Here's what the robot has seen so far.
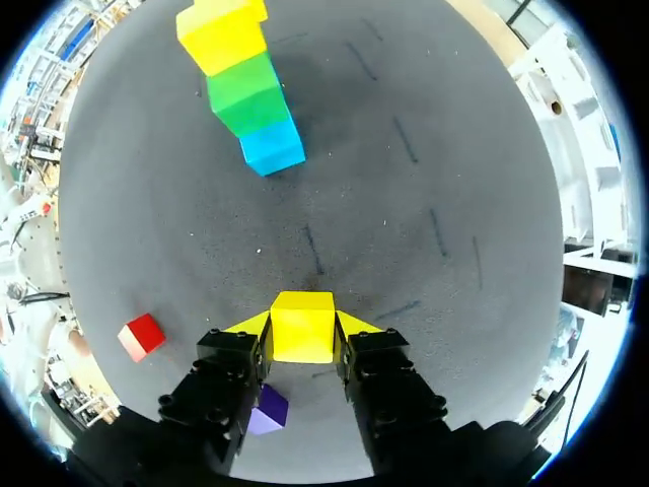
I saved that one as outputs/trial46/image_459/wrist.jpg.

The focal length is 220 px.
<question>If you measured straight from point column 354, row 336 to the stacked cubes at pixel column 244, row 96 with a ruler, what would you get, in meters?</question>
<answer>0.103</answer>
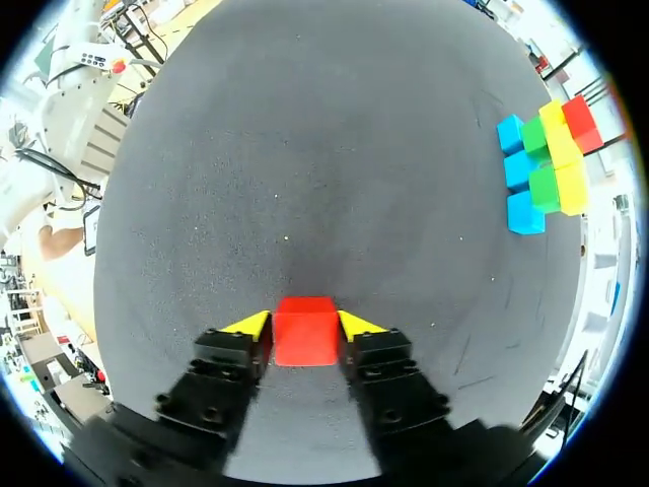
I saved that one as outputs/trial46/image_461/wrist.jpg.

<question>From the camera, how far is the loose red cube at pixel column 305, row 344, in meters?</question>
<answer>0.095</answer>
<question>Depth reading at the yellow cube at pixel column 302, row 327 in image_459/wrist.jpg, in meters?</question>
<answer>0.094</answer>
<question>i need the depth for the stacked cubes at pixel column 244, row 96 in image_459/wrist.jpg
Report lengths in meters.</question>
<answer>0.071</answer>
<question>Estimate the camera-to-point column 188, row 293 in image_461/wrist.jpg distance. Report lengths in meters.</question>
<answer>0.125</answer>
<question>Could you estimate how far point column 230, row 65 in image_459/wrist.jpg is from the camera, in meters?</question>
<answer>0.069</answer>
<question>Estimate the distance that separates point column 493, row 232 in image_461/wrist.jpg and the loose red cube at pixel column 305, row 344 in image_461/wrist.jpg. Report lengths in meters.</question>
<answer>0.159</answer>
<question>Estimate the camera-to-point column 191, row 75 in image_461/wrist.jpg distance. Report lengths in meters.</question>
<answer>0.134</answer>
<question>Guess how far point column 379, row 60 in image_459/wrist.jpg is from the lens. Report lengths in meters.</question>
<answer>0.122</answer>
